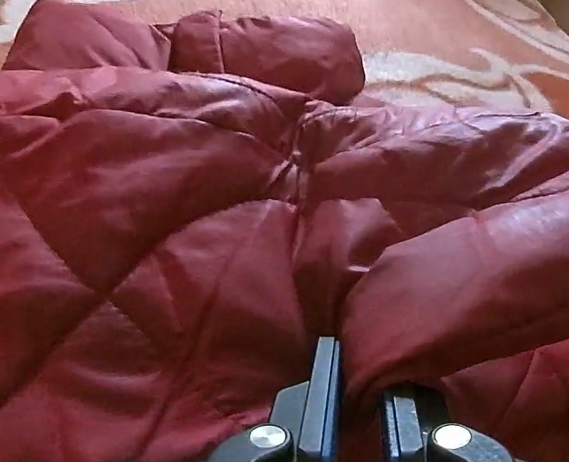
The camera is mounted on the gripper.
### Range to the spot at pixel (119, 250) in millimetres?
It's roughly 113 mm from the lens.

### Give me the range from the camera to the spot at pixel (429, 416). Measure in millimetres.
79 mm or so.

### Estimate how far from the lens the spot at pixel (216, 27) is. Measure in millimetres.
Approximately 282 mm.

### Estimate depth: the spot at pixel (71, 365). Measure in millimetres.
Roughly 98 mm.

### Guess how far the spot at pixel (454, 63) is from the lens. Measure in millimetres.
About 466 mm.

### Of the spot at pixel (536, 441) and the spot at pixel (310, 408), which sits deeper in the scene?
The spot at pixel (536, 441), I'd say.

